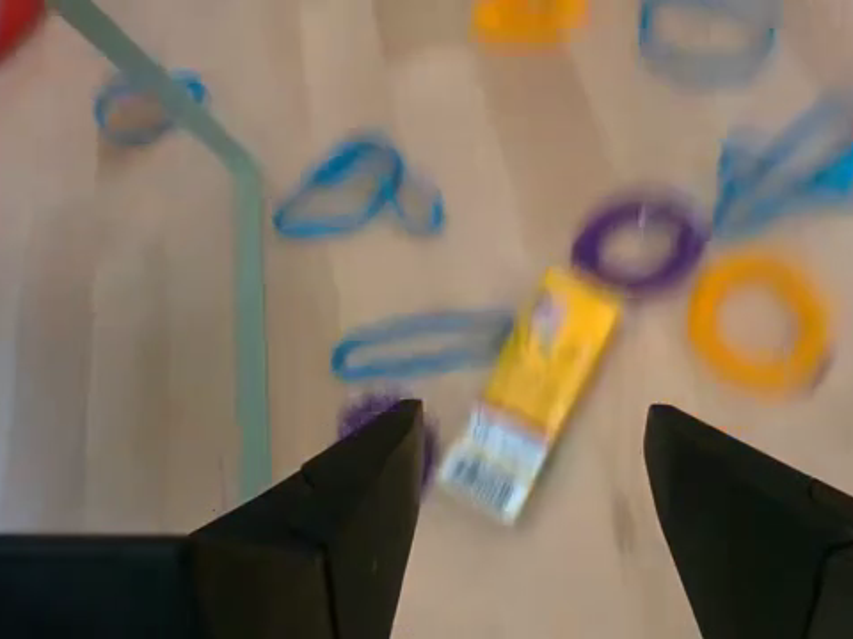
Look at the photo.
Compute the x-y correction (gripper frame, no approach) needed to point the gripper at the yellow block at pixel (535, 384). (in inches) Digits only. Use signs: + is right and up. (0.5, -1.8)
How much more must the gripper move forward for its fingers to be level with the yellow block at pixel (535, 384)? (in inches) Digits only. 4.3
